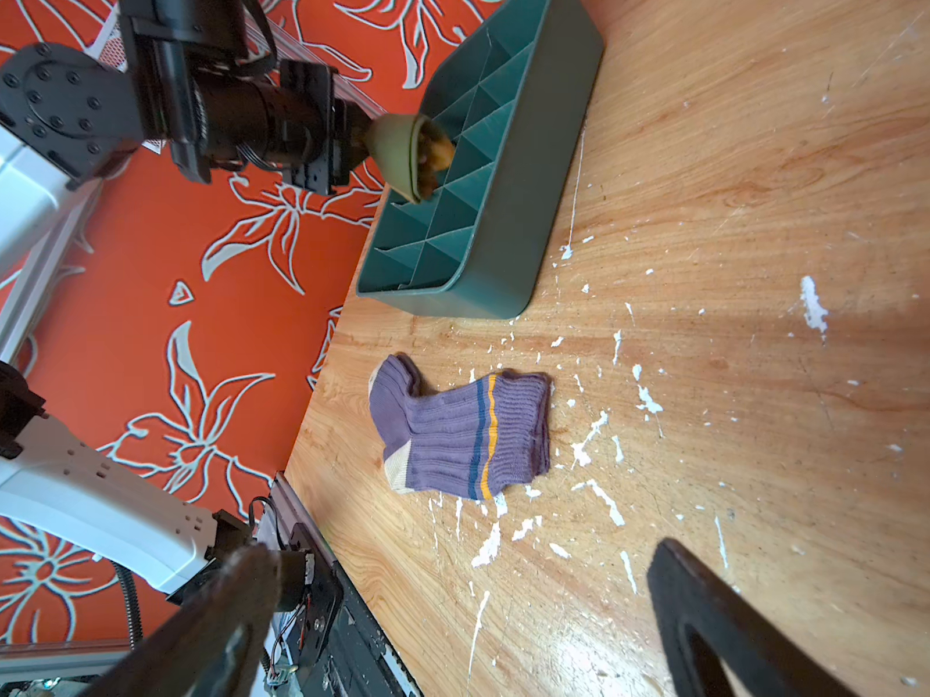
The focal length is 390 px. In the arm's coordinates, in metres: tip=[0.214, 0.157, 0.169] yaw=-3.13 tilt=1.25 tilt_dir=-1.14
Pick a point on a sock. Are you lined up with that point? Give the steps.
Sock: at (464, 439)
Going straight down, the gripper lands at: (726, 581)
Offset right in the image ≈ -0.173 m
Offset up in the image ≈ 0.110 m
Image right, in the arm's axes = (cos(yaw), sin(yaw)) = (cos(-3.13), sin(-3.13)) = (-1.000, -0.012)
Image up, in the arm's axes = (-sin(yaw), cos(yaw)) = (0.012, -1.000)
Move = offset right · image right + offset up · image up = -0.173 · (-1.000, -0.012) + 0.110 · (0.012, -1.000) = (0.174, -0.108) m
New position = tip + move = (0.214, 0.157) + (0.174, -0.108) = (0.388, 0.049) m
Distance to move = √(0.174² + (-0.108)²) = 0.205 m
Lined up (within 0.02 m)? 0.205 ≥ 0.02, so no
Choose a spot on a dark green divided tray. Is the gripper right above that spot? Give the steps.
Dark green divided tray: at (510, 161)
Going straight down, the gripper lands at: (726, 581)
Offset right in the image ≈ -0.036 m
Offset up in the image ≈ 0.270 m
Image right, in the arm's axes = (cos(yaw), sin(yaw)) = (cos(-3.13), sin(-3.13)) = (-1.000, -0.012)
Image up, in the arm's axes = (-sin(yaw), cos(yaw)) = (0.012, -1.000)
Move = offset right · image right + offset up · image up = -0.036 · (-1.000, -0.012) + 0.270 · (0.012, -1.000) = (0.039, -0.270) m
New position = tip + move = (0.214, 0.157) + (0.039, -0.270) = (0.253, -0.113) m
Distance to move = √(0.039² + (-0.270)²) = 0.273 m
Lined up (within 0.02 m)? 0.273 ≥ 0.02, so no
